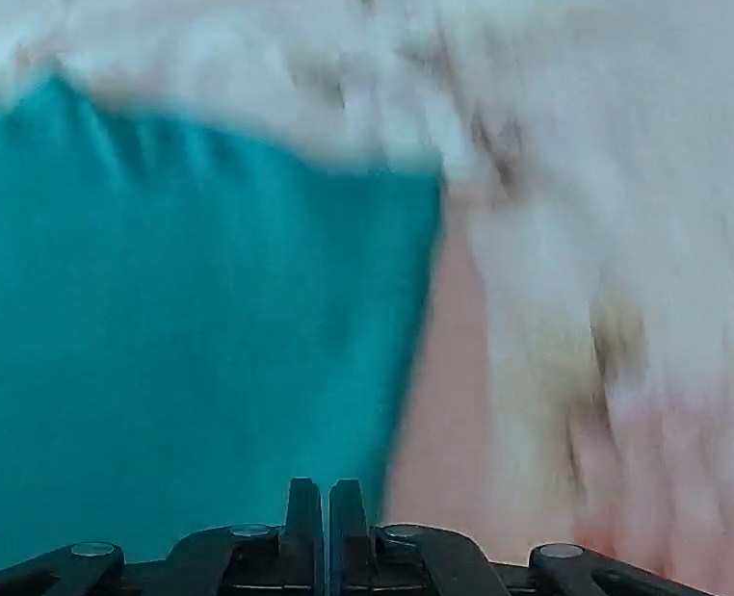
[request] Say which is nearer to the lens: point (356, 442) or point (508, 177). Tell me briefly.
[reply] Should be point (356, 442).
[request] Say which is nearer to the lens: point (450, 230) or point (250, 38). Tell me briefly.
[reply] Should be point (450, 230).
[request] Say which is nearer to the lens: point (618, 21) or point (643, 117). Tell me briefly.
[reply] Should be point (643, 117).
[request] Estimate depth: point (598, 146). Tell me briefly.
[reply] It's roughly 31.0 centimetres from the lens.
